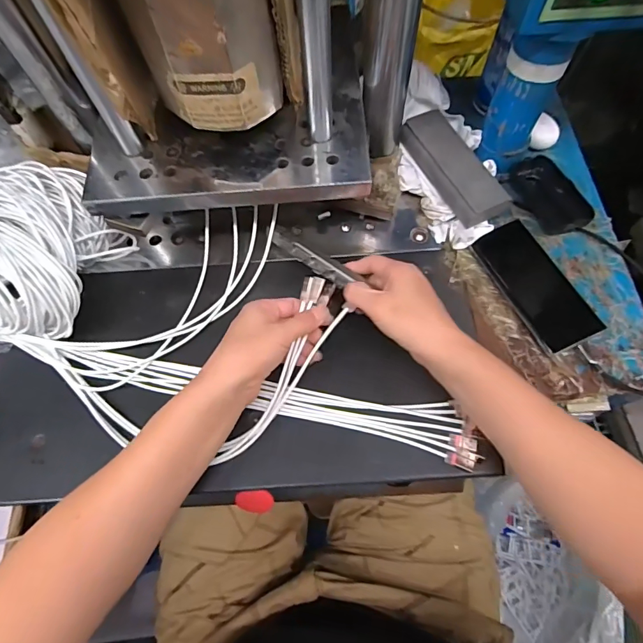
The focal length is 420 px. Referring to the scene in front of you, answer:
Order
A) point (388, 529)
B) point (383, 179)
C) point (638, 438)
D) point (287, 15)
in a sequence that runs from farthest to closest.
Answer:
point (638, 438) → point (388, 529) → point (383, 179) → point (287, 15)

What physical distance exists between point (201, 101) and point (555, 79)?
35.3 centimetres

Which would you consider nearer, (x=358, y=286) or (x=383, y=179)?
(x=358, y=286)

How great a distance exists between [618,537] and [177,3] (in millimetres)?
492

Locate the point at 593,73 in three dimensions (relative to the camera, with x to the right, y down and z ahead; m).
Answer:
(0.822, -0.749, 1.283)

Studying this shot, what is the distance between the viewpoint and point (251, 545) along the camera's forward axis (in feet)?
1.755

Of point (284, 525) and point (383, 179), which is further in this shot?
point (284, 525)

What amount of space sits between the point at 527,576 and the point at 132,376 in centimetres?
90.1

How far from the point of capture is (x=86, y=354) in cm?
45.5

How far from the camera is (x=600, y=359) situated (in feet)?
1.472

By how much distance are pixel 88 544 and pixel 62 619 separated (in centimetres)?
4.8

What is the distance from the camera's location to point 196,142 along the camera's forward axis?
431 millimetres

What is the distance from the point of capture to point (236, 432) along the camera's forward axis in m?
0.433

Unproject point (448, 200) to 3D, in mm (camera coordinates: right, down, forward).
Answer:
(149, -143, 501)

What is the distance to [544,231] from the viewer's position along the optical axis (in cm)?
51.8

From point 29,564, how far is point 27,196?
34.7 cm

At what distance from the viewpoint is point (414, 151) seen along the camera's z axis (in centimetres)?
52.0

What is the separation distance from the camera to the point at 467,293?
19.25 inches

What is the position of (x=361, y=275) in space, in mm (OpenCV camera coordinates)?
(44, -51, 472)

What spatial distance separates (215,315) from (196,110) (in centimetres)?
21.1

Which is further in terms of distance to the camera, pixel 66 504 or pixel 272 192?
pixel 272 192

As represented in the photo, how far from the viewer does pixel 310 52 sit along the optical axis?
34.7 cm

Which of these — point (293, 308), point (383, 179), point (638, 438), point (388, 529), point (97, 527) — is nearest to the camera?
point (97, 527)
